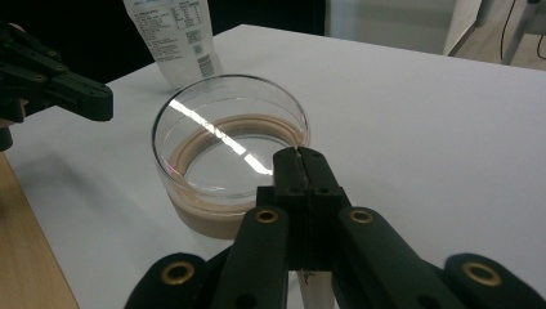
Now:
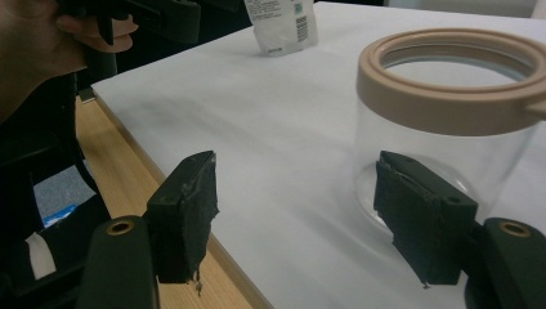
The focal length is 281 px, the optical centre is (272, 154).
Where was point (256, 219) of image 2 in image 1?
[124, 284]
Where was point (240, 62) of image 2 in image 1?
[149, 101]
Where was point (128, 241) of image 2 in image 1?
on the gripper
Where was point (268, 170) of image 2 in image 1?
[146, 229]
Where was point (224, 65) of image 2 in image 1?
[134, 104]
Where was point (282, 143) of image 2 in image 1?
[165, 197]
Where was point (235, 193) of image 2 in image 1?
[110, 257]
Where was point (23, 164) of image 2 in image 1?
out of view
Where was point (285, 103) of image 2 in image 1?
hidden
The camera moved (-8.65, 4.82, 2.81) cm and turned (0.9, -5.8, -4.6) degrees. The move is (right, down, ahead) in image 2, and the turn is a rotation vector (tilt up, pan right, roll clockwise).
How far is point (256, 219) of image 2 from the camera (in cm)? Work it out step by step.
In image 1: (124, 284)
Lens distortion: small
Without the rotation = (124, 284) rotated by (-0.9, 5.8, 4.6) degrees = (148, 272)
Shift in x = 148 - 256 = -108 px
Pixels from centre = 148 - 272 = -124 px
Depth = (focal length · move right - pixels from centre · move ahead) / shift = (281 · (-8.65) - (-124) · 2.81) / (-108) = (-2430.65 - (-348.44)) / (-108) = -2082.21 / (-108) = 19.3 cm
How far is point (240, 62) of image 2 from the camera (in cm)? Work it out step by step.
In image 1: (149, 101)
Lens distortion: small
Without the rotation = (149, 101) rotated by (-0.9, 5.8, 4.6) degrees = (186, 99)
Shift in x = 186 - 240 = -54 px
Pixels from centre = 186 - 272 = -86 px
Depth = (focal length · move right - pixels from centre · move ahead) / shift = (281 · (-8.65) - (-86) · 2.81) / (-54) = (-2430.65 - (-241.66)) / (-54) = -2188.99 / (-54) = 40.5 cm
